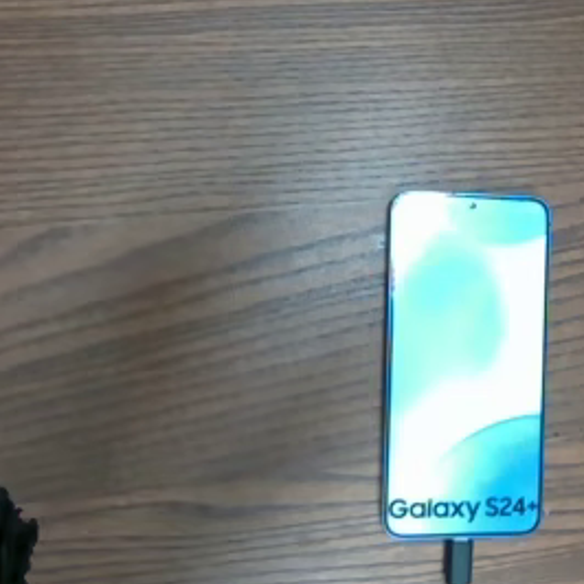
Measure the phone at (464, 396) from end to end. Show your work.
True size ≈ 15.7 cm
Opposite edges: (461, 536), (470, 194)
Size in the image = √((470 − 461)² + (536 − 194)²) = 342 px
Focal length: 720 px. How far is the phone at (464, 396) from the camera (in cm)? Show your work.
Depth = focal length × true size / size in the image = 720 × 15.7 / 342 = 33.1 cm
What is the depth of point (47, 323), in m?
0.31
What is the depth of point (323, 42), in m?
0.33
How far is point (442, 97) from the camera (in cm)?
33.5
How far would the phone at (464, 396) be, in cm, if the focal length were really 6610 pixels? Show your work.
Depth = focal length × true size / size in the image = 6610 × 15.7 / 342 = 303.4 cm
